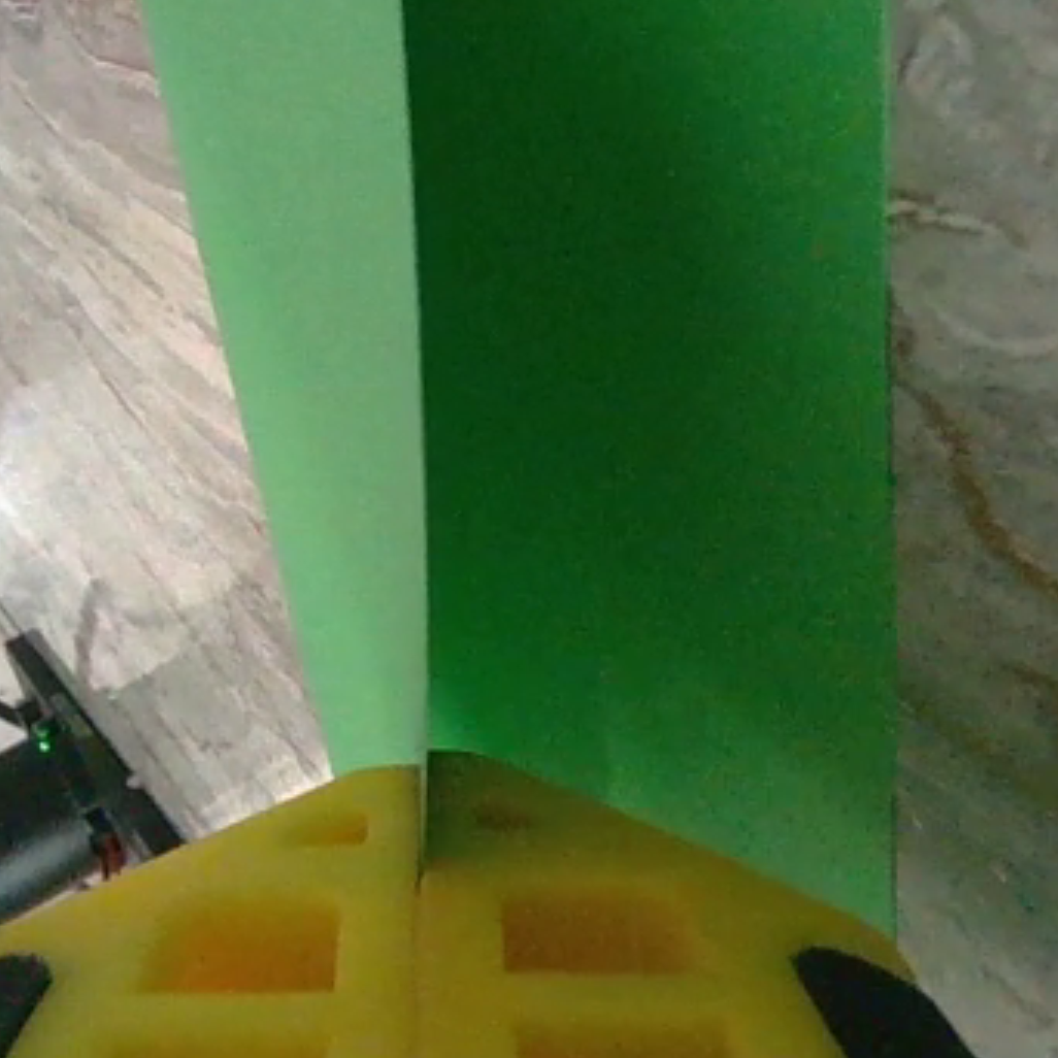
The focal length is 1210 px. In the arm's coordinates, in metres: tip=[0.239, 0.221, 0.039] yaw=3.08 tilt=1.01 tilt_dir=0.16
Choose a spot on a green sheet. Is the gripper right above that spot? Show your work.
Green sheet: at (620, 468)
Where the gripper would land: (604, 709)
Gap right in the image ~ -0.003 m
Gap up in the image ~ 0.024 m
Image right, in the arm's axes = (cos(yaw), sin(yaw)) = (cos(3.08), sin(3.08)) = (-0.998, 0.062)
Image up, in the arm's axes = (-sin(yaw), cos(yaw)) = (-0.062, -0.998)
Move = gap right * image right + gap up * image up = -0.003 * (-0.998, 0.062) + 0.024 * (-0.062, -0.998) = (0.002, -0.024) m
Goal = tip + move = (0.239, 0.221) + (0.002, -0.024) = (0.241, 0.197) m
Distance to move = sqrt(0.002**2 + (-0.024)**2) = 0.024 m
Lined up (within 0.02 m)? 0.024 >= 0.02, so no
